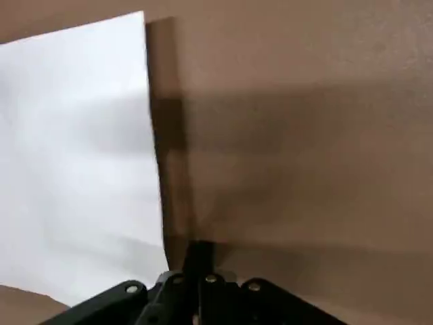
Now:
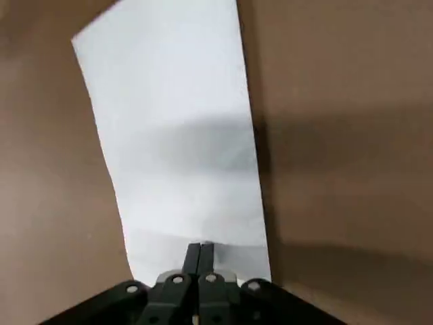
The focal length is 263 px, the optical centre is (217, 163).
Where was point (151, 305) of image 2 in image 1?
on the gripper
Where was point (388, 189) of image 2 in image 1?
[71, 201]
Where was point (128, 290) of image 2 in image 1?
on the gripper
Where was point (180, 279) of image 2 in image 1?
on the gripper
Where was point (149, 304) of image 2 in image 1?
on the gripper
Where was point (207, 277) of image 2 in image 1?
on the gripper
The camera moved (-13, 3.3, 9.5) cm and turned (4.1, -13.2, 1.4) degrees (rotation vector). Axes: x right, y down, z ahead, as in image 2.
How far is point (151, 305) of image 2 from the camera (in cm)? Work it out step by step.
Match in image 1: it moves with the camera, so can't triangulate
Depth by eye ≈ 8.6 cm
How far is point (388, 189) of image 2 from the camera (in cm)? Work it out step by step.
Match in image 1: (71, 201)
Lens distortion: small
Corrected for the turn = (71, 201) rotated by (-4.1, 13.2, -1.4) degrees = (142, 219)
Disparity in x = 142 - 388 = -246 px
Pixels from centre = 142 - 217 = -75 px
Depth = (focal length * move right - pixels from centre * move ahead) / disparity = (263 * (-13) - (-75) * 9.5) / (-246) = (-3419 - (-712.5)) / (-246) = -2706.5 / (-246) = 11.0 cm
